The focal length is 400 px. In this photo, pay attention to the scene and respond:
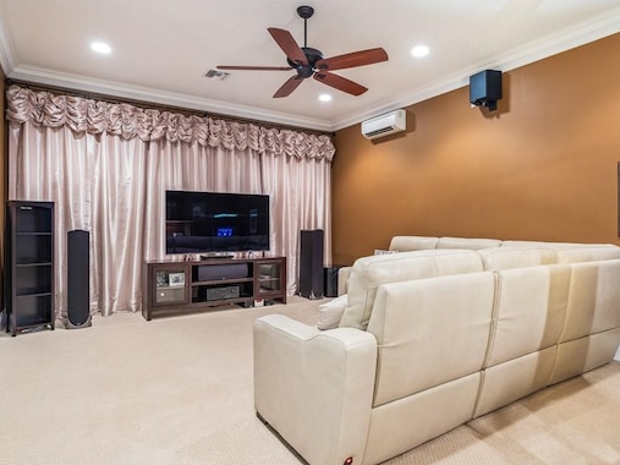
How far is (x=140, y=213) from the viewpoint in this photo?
499cm

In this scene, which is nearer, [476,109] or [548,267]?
[548,267]

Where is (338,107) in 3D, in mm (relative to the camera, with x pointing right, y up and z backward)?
(410, 1806, -5690)

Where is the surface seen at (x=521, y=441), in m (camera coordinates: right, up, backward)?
(1.05, -1.04, -1.96)

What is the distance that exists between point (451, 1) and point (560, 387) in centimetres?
285

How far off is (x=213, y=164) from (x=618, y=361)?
16.1ft

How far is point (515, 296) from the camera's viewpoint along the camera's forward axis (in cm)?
200

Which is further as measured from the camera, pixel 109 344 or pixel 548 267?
pixel 109 344

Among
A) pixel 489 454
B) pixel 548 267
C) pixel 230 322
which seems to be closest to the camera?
pixel 489 454

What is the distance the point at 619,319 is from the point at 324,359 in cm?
254

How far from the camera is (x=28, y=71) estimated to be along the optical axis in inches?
171

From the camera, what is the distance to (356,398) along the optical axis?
1520 millimetres

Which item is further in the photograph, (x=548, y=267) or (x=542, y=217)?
(x=542, y=217)

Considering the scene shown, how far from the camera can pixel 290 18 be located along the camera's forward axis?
323 cm

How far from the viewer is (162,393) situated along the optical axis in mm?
2616

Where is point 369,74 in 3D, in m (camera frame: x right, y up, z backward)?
(0.68, 1.79, -4.43)

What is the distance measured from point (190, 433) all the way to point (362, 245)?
423cm

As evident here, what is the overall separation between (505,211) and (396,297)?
2984mm

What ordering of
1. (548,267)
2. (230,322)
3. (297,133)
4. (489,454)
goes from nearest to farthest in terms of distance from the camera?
(489,454), (548,267), (230,322), (297,133)

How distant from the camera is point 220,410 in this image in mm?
2347

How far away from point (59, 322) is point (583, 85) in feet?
18.4

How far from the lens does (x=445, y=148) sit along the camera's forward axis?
4613mm

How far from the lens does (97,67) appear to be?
433 centimetres
